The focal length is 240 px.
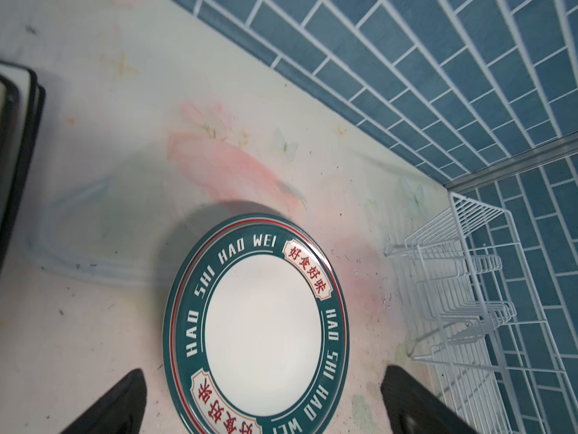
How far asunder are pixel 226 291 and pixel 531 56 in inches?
21.84

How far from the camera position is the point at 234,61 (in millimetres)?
324

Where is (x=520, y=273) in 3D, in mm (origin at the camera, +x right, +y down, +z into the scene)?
(541, 129, 628)

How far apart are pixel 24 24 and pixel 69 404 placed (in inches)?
10.37

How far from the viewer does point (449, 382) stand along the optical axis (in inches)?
16.98

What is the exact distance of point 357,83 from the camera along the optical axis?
44.4cm

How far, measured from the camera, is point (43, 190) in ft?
0.51

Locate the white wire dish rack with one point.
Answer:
[470,263]

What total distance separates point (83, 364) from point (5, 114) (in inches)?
5.83

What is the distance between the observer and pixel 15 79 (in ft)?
0.45

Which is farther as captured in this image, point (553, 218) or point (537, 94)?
point (553, 218)

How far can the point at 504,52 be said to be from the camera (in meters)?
0.42

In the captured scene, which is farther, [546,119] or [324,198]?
[546,119]

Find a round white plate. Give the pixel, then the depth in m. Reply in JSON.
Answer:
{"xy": [261, 323], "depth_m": 0.232}

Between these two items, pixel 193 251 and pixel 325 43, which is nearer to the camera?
pixel 193 251

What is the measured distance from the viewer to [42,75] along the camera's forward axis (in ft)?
0.58

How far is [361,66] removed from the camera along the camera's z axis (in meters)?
0.42

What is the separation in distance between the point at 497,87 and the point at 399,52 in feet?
0.68

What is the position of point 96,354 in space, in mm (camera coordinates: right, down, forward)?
(-130, 86, 144)
